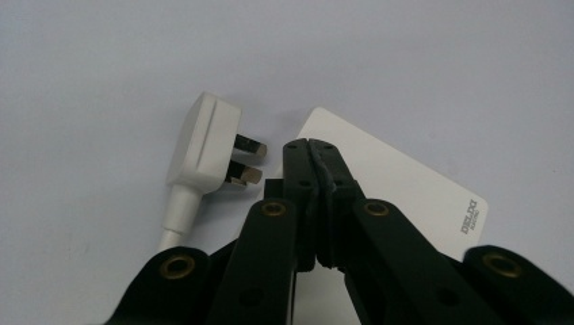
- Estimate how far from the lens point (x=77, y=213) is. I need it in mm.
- About 124 millimetres.
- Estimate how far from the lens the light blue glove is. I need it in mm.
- This image doesn't seem to have a light blue glove in it.
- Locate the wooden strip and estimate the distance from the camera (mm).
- I can't find the wooden strip in this picture.
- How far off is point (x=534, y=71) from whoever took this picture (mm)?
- About 179 millimetres.
